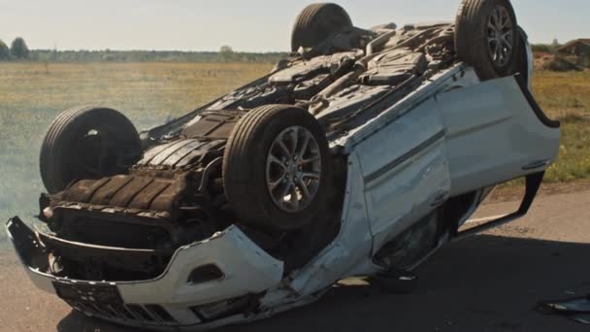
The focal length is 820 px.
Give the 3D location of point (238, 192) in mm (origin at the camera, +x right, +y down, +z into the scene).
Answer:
(-322, 152, 4652)

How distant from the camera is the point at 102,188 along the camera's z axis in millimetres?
5293

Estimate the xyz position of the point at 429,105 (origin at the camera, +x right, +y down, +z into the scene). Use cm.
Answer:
(100, -45, 608)

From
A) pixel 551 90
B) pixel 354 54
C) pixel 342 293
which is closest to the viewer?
pixel 342 293

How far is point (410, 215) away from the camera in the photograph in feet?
19.0

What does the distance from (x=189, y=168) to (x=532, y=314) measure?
2486 mm

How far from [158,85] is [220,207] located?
1605 inches

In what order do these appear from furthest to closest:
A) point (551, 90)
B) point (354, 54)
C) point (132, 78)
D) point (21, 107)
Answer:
point (132, 78) → point (551, 90) → point (21, 107) → point (354, 54)

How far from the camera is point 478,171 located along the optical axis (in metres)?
6.42

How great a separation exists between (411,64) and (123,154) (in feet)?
7.59

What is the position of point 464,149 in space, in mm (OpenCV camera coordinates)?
(1294, -122, 6258)

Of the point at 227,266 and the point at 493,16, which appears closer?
the point at 227,266

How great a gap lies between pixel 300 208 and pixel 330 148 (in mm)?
550

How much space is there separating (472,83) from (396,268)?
1.68 metres

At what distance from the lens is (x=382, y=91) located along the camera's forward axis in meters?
6.08

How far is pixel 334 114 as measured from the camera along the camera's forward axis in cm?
588

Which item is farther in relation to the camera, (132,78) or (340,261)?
(132,78)

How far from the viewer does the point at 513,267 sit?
269 inches

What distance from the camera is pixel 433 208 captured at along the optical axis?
19.8ft

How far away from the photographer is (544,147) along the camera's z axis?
6977mm

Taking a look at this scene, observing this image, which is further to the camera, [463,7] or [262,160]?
[463,7]

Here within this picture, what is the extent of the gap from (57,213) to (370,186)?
2053 mm

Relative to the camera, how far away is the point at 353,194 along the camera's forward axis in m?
5.29
